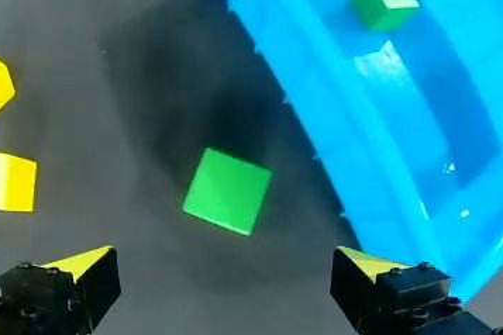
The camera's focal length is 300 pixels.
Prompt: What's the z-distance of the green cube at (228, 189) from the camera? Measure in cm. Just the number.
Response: 12.3

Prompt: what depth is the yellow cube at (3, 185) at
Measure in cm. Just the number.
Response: 12.0

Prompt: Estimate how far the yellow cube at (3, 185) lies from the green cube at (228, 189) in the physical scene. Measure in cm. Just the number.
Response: 11.9

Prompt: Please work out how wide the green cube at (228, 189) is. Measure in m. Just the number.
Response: 0.030

